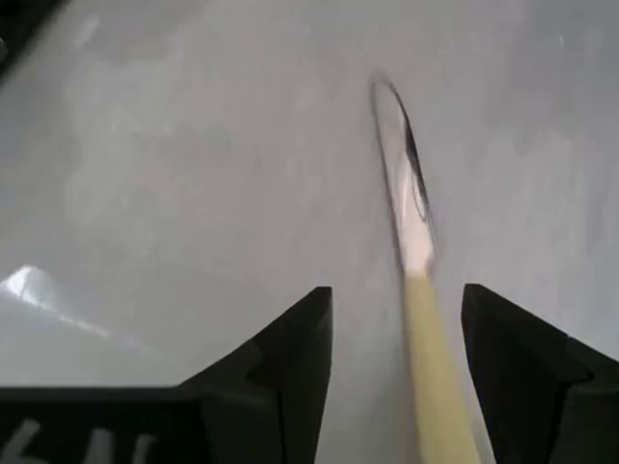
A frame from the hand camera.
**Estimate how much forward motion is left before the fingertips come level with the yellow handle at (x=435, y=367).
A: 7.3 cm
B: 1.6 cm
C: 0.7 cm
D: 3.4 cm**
D

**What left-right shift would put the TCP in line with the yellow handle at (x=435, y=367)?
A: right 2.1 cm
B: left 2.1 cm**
A

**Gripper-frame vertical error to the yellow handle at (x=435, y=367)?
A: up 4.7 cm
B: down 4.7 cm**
B

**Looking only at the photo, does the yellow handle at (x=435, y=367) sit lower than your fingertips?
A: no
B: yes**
B

